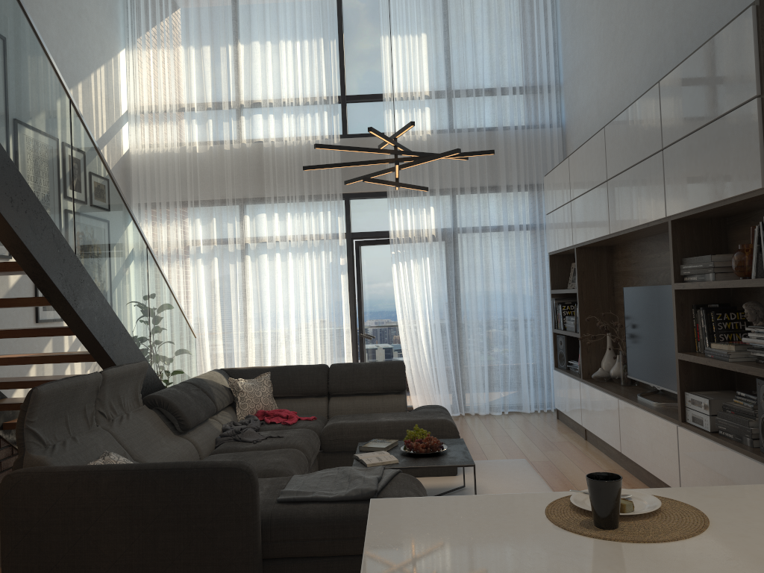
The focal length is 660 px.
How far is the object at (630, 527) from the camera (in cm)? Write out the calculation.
Edges: (547, 518), (709, 520)
Real size ~ 32.0 cm
Size in pixels = sqrt((709 - 547)**2 + (520 - 518)**2) = 162 px
Distance = focal length * real size / size in pixels = 660 * 32.0 / 162 = 130.4 cm
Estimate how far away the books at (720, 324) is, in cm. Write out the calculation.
Edges: (709, 308), (709, 346)
Real size ~ 20.7 cm
Size in pixels = 346 - 308 = 38 px
Distance = focal length * real size / size in pixels = 660 * 20.7 / 38 = 359.5 cm
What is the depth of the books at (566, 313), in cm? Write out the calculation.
Edges: (566, 302), (566, 330)
Real size ~ 27.3 cm
Size in pixels = 330 - 302 = 28 px
Distance = focal length * real size / size in pixels = 660 * 27.3 / 28 = 643.5 cm
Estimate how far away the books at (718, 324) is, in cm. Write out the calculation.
Edges: (703, 327), (742, 327)
Real size ~ 21.4 cm
Size in pixels = 742 - 703 = 39 px
Distance = focal length * real size / size in pixels = 660 * 21.4 / 39 = 362.2 cm
